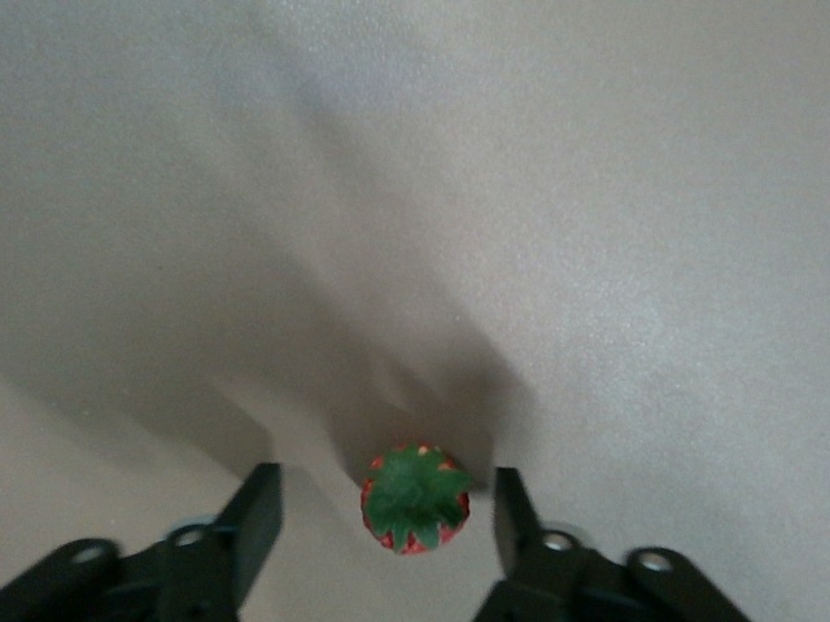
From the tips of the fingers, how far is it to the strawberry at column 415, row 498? 20 millimeters
